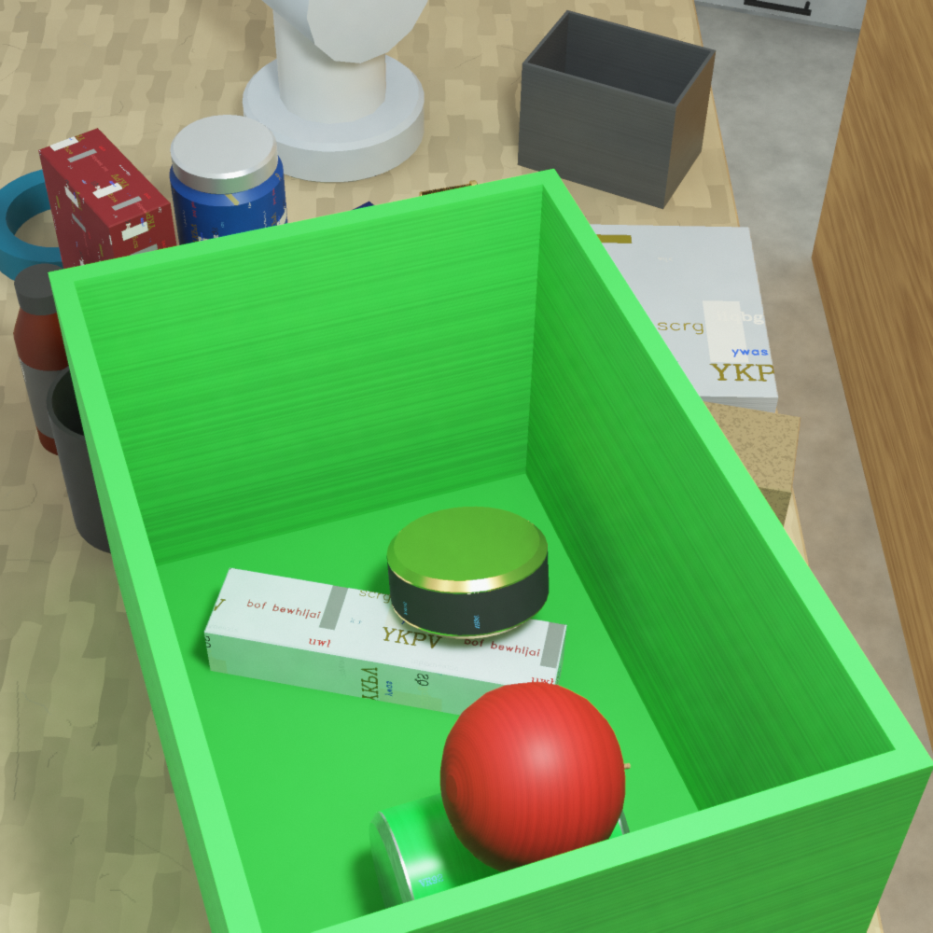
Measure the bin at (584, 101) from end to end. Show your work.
True size ≈ 14.2 cm
Endpoints: (521, 84), (703, 133)
Size in the image = √((703 − 521)² + (133 − 84)²) = 188 px
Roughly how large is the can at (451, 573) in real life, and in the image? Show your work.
True size ≈ 8.2 cm
Endpoints: (389, 579), (547, 565)
Size in the image = √((547 − 389)² + (579 − 565)²) = 159 px
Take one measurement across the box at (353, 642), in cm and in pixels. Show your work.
True size ≈ 18.7 cm
Endpoints: (210, 618), (559, 677)
Size in the image = √((559 − 210)² + (677 − 618)²) = 354 px
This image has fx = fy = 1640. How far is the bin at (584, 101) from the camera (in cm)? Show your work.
Distance = focal length × true size / size in the image = 1640 × 14.2 / 188 = 123.9 cm
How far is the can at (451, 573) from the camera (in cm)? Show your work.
Distance = focal length × true size / size in the image = 1640 × 8.2 / 159 = 84.6 cm
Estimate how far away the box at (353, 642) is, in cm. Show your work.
Distance = focal length × true size / size in the image = 1640 × 18.7 / 354 = 86.6 cm
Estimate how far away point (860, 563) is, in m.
2.027
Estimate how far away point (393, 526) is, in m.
0.962
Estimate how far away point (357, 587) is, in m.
0.930
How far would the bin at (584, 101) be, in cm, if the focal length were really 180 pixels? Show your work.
Distance = focal length × true size / size in the image = 180 × 14.2 / 188 = 13.6 cm
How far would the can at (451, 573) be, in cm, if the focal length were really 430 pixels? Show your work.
Distance = focal length × true size / size in the image = 430 × 8.2 / 159 = 22.2 cm
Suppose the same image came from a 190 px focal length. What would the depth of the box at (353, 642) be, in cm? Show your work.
Distance = focal length × true size / size in the image = 190 × 18.7 / 354 = 10.0 cm
